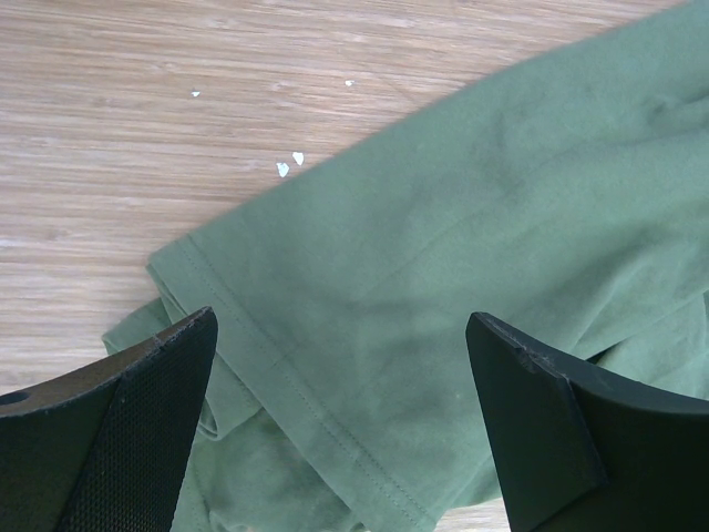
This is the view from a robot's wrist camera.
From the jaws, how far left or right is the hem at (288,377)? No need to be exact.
3 centimetres left
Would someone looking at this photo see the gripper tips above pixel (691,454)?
yes
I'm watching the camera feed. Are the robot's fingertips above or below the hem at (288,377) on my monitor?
above
